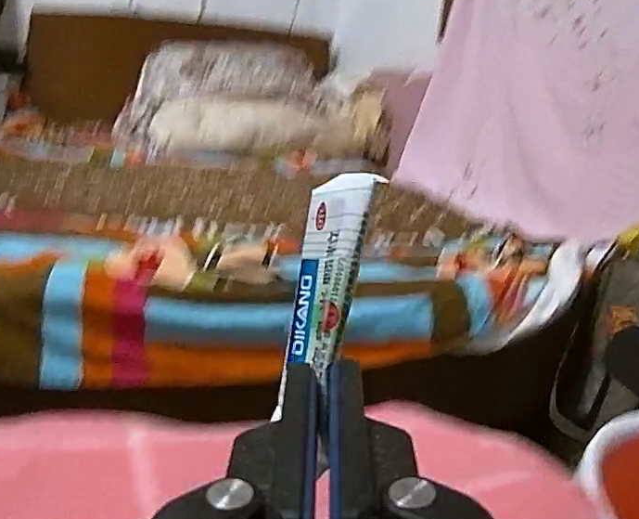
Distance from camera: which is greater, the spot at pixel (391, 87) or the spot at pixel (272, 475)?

the spot at pixel (391, 87)

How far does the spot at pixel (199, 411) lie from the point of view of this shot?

0.67 m

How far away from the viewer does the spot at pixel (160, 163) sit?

1.74 m

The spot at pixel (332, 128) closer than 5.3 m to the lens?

yes

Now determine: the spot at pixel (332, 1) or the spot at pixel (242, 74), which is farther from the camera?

the spot at pixel (332, 1)

